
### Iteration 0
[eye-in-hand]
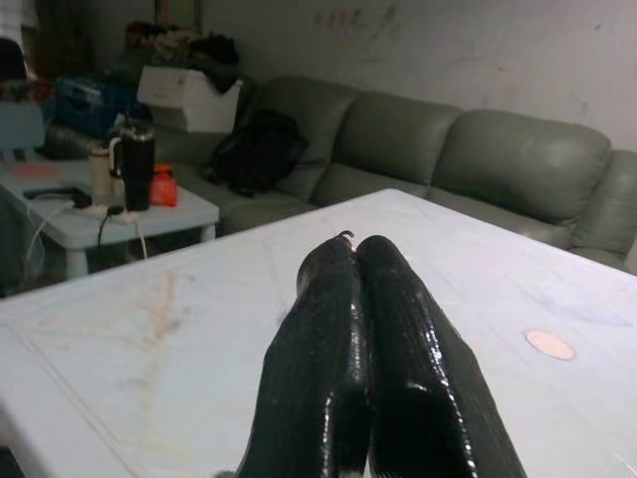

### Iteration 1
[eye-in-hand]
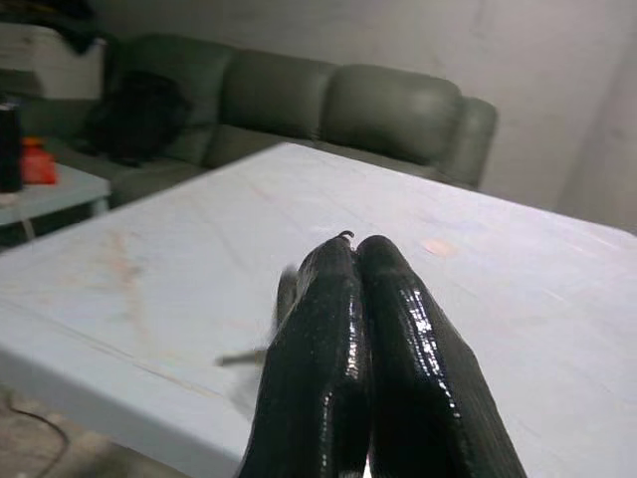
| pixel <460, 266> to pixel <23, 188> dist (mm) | 1143 |
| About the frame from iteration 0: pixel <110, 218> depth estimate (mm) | 1080 |
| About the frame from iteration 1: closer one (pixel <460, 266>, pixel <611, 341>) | pixel <611, 341> |
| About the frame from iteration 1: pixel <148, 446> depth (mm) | 242 |
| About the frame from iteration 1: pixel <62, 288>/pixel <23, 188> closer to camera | pixel <62, 288> |
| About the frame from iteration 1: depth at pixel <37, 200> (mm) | 1045 |
